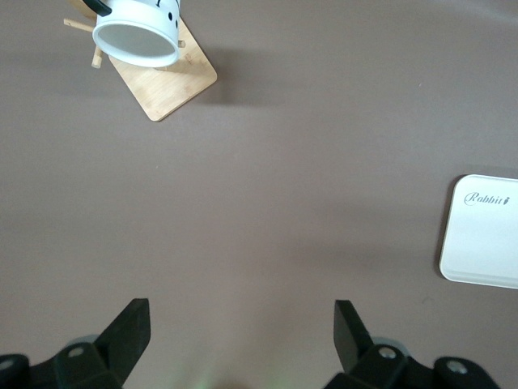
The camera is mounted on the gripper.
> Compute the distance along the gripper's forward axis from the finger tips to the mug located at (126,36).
~21.9 centimeters
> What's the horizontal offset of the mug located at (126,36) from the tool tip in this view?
14.7 centimeters left
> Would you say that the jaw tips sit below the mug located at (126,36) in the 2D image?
yes
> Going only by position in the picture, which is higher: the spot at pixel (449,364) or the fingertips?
the fingertips
